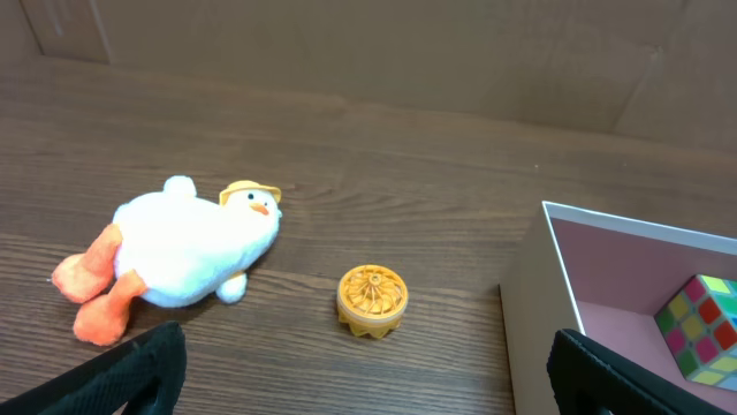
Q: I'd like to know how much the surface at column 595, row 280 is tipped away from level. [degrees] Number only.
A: 89
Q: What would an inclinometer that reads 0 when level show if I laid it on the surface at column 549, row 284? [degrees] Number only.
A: 89
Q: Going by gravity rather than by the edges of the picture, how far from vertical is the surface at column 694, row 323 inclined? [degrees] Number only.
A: 2
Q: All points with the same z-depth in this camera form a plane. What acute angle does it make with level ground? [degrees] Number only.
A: 52
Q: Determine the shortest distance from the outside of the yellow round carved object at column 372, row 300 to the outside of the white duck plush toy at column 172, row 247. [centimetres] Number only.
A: 6.5
